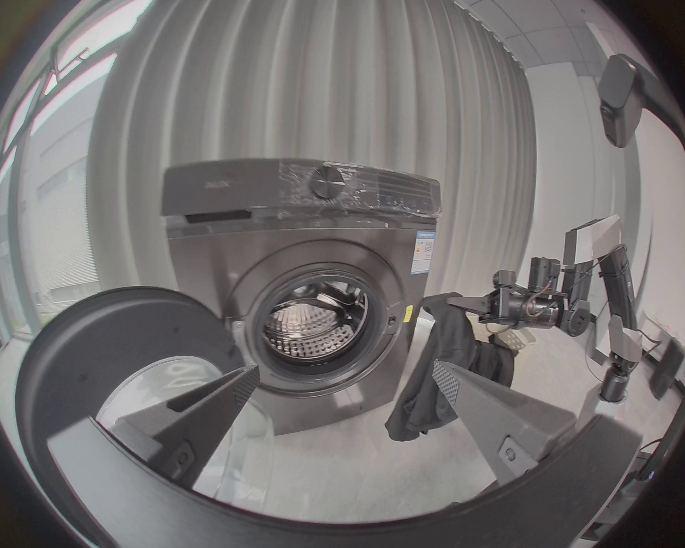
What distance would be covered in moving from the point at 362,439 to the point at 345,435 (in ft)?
0.22

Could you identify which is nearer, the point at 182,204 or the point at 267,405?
the point at 182,204

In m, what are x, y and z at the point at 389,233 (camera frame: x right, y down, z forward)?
(0.101, -0.087, 0.385)

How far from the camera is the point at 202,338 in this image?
0.23 m

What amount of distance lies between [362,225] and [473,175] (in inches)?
45.26

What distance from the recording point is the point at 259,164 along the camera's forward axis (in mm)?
262

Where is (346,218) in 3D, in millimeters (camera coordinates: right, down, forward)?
(7, -104, 341)

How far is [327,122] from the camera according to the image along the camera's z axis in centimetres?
62.0

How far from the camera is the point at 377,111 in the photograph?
2.111 ft

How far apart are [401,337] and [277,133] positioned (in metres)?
0.85

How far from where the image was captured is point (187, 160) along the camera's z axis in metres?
0.48

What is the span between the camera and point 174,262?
0.26 metres

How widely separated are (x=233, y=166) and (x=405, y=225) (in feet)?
1.16

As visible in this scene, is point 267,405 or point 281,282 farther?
point 267,405

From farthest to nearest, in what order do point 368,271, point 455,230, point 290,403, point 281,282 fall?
point 455,230 > point 290,403 > point 368,271 > point 281,282

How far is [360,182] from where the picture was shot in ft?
1.07

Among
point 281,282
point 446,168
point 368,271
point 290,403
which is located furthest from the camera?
point 446,168

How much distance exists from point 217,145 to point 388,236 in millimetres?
676

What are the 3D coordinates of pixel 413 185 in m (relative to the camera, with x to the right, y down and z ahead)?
(0.156, -0.195, 0.368)

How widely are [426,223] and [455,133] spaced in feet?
3.06

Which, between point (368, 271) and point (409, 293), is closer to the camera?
point (368, 271)

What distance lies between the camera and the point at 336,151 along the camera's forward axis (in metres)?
0.69

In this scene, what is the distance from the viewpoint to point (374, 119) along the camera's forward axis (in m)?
0.64
